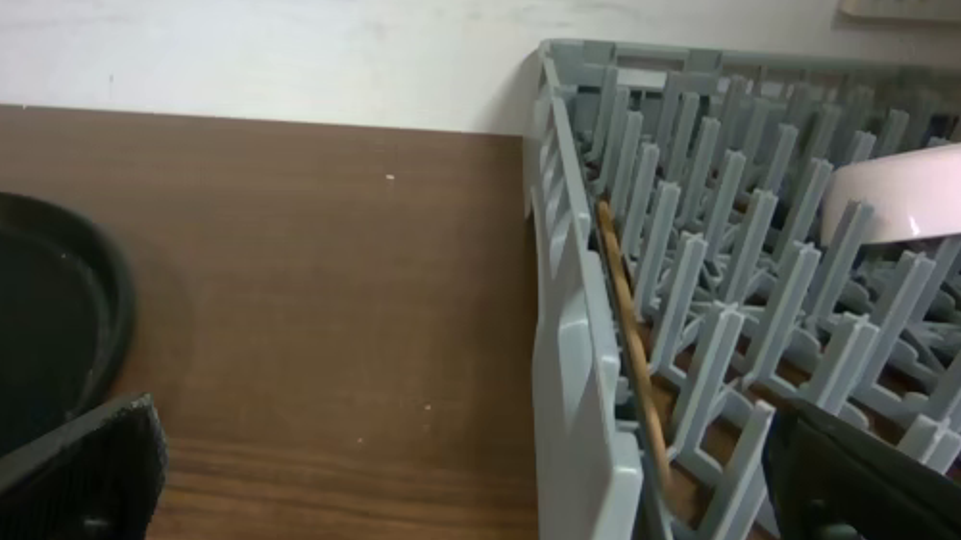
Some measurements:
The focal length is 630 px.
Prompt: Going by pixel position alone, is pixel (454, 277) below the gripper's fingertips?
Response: No.

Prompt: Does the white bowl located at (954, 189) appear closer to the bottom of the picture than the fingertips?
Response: No.

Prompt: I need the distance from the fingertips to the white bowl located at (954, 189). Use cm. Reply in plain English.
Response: That's about 36.0 centimetres.

